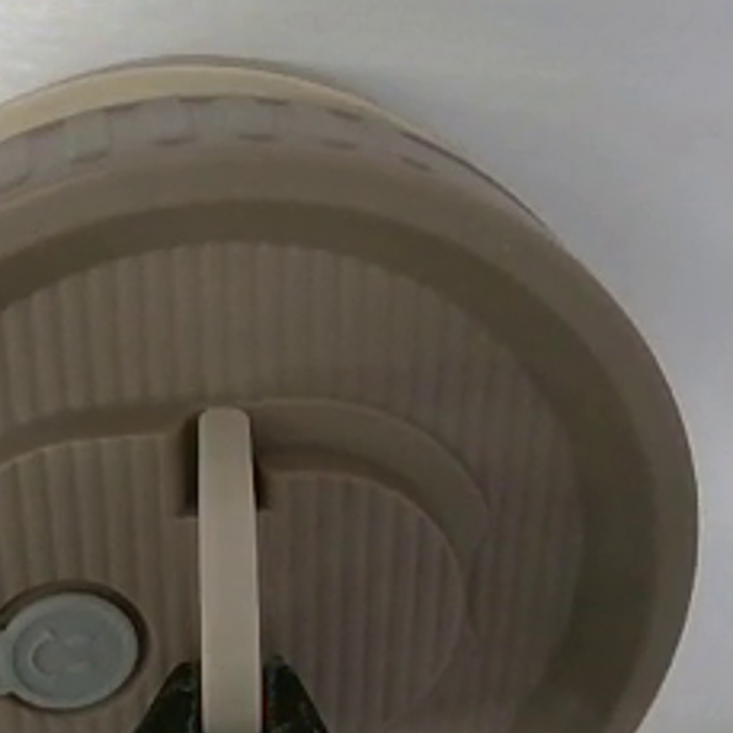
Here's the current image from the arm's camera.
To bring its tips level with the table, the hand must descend 7.3 centimetres.
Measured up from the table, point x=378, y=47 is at 0.0 centimetres.
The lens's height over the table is 19.9 centimetres.
